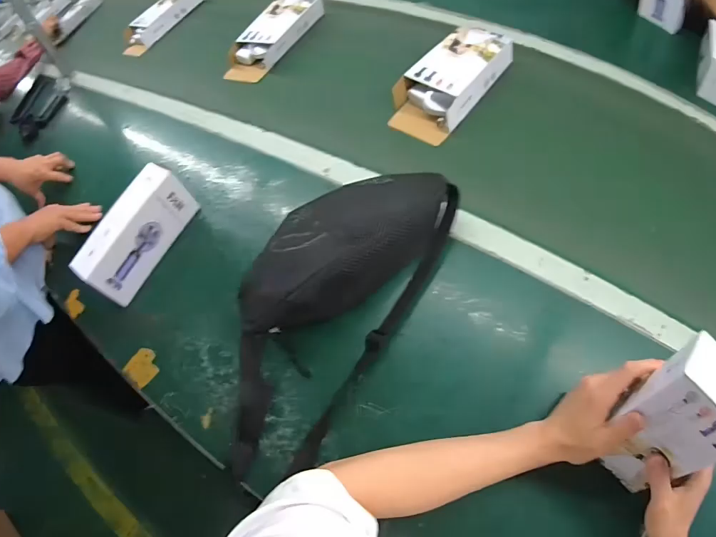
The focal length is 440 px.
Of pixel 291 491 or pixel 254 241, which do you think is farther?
pixel 254 241

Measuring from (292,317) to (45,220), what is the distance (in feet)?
1.54

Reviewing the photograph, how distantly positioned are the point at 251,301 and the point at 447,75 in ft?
1.48

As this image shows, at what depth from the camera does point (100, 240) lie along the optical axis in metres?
0.54

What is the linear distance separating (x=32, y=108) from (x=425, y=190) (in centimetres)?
114.3

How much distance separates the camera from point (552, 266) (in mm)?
516

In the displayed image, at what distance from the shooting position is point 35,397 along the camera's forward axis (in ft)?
3.41

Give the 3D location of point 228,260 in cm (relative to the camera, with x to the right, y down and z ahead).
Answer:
(-18.7, -1.2, 62.0)

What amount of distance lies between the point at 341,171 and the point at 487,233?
237mm

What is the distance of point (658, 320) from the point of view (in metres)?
0.47

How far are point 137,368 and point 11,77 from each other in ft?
3.70

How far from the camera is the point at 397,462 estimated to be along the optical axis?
377mm

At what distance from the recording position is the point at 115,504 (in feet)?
3.46

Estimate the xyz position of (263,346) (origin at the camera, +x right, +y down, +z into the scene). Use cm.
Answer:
(-11.3, 9.3, 51.3)

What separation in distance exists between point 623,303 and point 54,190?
1033mm

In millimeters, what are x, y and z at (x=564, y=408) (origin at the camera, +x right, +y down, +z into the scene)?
(216, 146, 408)

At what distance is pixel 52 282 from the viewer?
2.203ft

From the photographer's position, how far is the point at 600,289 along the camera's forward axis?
0.50m

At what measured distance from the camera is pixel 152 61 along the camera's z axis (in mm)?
917
